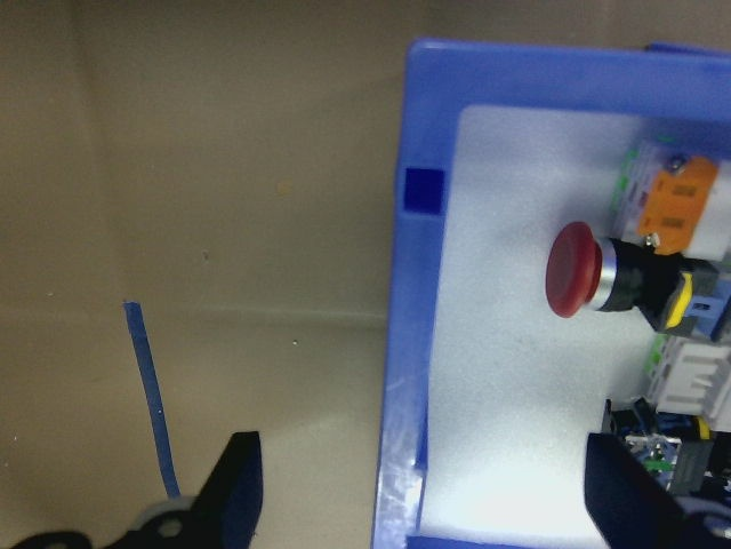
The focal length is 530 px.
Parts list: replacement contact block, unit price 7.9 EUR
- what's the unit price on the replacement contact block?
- 7.9 EUR
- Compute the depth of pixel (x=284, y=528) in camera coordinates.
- 36.4 centimetres
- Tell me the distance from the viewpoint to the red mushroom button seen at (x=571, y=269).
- 20.2 centimetres
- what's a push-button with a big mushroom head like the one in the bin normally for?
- Emergency stop of a machine
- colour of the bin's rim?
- Blue
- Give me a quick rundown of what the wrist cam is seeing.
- A blue-rimmed bin with a pale base sits on the right, holding several electrical control parts, including a red mushroom-head push-button. The left side is a mostly bare brown surface with a thin dark blue strip on it. Dark gripper fingers show at the bottom left and bottom right.
